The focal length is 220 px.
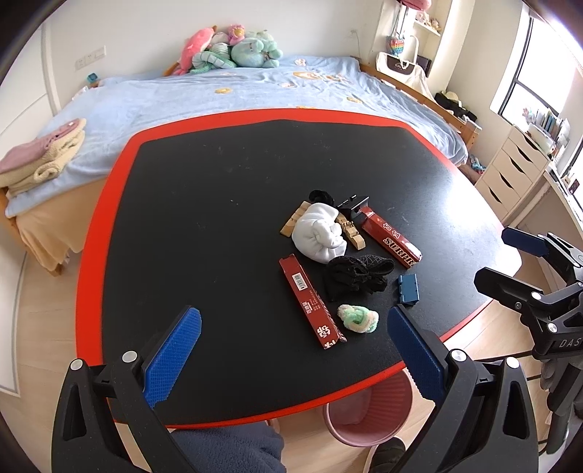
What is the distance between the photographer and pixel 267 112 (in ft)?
1.396

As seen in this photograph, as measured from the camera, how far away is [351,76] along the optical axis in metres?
1.055

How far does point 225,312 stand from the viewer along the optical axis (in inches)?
7.32

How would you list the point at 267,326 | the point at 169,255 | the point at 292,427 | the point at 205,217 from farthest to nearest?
the point at 292,427, the point at 205,217, the point at 169,255, the point at 267,326

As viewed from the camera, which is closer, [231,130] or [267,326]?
[267,326]

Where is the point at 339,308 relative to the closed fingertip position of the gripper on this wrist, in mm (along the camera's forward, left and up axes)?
(62, -41, -21)

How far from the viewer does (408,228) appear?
0.274m

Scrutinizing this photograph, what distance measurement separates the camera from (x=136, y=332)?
0.159m

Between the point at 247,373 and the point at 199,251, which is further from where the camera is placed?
the point at 199,251

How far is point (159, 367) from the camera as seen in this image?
0.213ft

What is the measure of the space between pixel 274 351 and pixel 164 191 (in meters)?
0.243

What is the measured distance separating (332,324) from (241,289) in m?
0.089

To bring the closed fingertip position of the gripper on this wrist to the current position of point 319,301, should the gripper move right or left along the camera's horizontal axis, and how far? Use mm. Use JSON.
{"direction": "right", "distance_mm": 22}

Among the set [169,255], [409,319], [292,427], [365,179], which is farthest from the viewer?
[292,427]

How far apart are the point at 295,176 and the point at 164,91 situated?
0.907m

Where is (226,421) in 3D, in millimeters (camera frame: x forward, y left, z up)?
(132, 54, -140)

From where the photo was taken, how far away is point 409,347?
0.273ft

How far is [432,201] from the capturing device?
1.052ft

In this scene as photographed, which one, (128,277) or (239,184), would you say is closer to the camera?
(128,277)

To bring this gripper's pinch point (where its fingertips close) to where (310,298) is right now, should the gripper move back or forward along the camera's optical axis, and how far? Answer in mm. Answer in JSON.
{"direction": "forward", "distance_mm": 59}

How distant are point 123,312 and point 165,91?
3.221ft

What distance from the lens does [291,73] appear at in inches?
36.35

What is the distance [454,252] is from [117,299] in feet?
1.382

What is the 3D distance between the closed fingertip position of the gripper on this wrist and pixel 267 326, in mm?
68

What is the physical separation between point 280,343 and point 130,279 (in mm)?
165

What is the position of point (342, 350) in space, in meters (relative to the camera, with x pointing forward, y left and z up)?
(0.179, -0.043, -0.092)

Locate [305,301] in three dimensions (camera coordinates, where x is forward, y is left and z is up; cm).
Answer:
(18.8, -0.9, -4.7)
